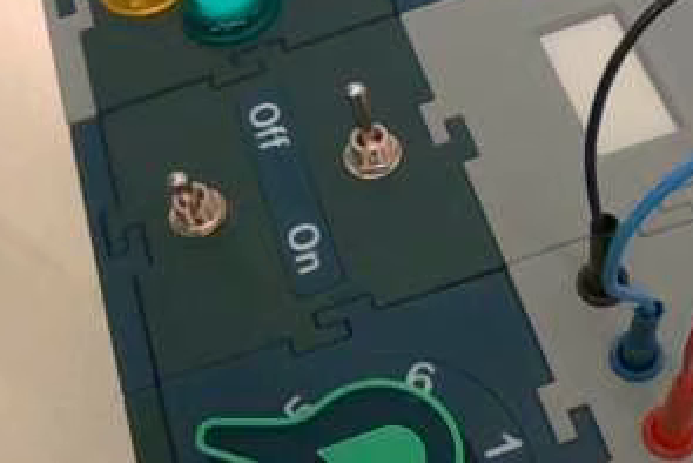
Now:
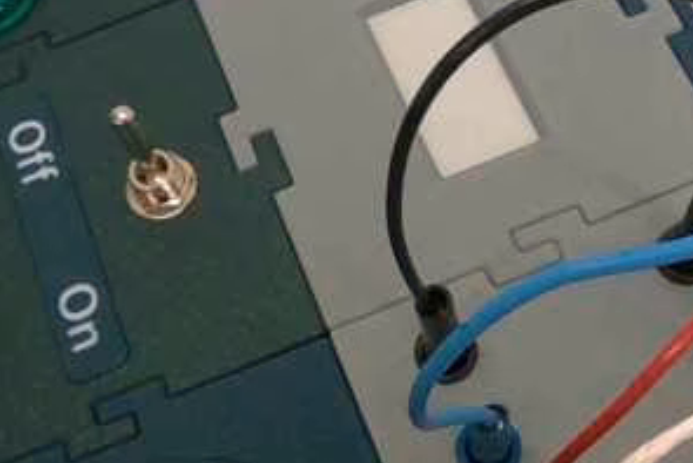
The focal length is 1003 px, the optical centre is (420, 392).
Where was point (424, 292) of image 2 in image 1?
[599, 217]
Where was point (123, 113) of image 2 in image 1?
[356, 88]
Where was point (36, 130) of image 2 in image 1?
[271, 110]
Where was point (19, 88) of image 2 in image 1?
[259, 79]
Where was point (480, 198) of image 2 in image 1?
[629, 172]
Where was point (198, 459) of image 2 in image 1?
[399, 356]
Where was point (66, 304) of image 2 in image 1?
[294, 238]
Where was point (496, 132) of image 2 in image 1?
[643, 123]
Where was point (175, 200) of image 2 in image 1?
[383, 164]
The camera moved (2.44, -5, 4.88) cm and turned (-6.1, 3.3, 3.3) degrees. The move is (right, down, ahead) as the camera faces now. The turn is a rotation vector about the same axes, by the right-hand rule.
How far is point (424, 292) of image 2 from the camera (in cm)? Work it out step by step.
Match in image 1: (599, 217)
Lens distortion: small
Corrected for the turn = (599, 217) rotated by (6.1, -3.3, -3.3) degrees = (530, 98)
Shift in y = 98 - 292 = -194 px
Pixels from centre = 98 - 392 = -294 px
Depth = (focal length × move down - pixels from centre × move ahead) / shift = (1003 × (-5) - (-294) × 4.88) / (-194) = (-5015 - (-1434.72)) / (-194) = -3580.28 / (-194) = 18.5 cm
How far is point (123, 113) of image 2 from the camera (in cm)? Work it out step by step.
Match in image 1: (356, 88)
Lens distortion: small
Corrected for the turn = (356, 88) rotated by (6.1, -3.3, -3.3) degrees = (273, -29)
Shift in x = 273 - 123 = 150 px
Pixels from centre = 273 - 420 = -147 px
Depth = (focal length × move right - pixels from centre × move ahead) / shift = (1003 × 2.44 - (-147) × 4.88) / 150 = (2447.32 - (-717.36)) / 150 = 3164.68 / 150 = 21.1 cm
